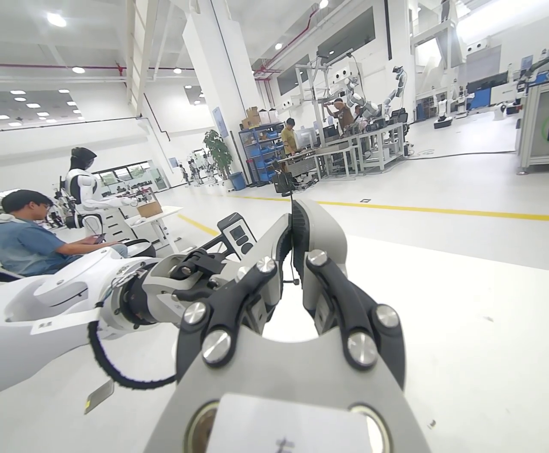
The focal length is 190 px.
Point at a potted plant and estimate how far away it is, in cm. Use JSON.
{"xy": [214, 142], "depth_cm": 544.2}
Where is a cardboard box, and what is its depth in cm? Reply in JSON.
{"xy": [153, 208], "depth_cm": 256.8}
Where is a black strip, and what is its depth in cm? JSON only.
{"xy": [389, 57], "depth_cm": 532.7}
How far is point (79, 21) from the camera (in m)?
4.24
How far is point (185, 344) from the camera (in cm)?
6.1
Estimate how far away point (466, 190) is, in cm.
224.7
